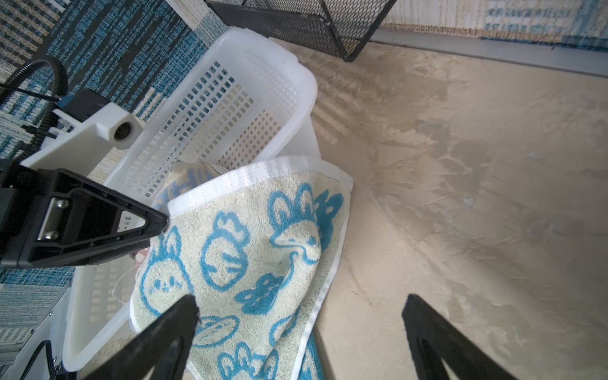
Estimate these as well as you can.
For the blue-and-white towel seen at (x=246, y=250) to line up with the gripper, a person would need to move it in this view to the right.
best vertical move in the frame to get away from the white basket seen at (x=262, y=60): down
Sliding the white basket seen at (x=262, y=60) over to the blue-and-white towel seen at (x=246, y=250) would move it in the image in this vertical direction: down.
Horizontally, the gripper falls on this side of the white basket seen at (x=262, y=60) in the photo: right
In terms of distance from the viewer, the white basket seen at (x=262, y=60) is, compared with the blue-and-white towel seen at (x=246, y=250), farther.
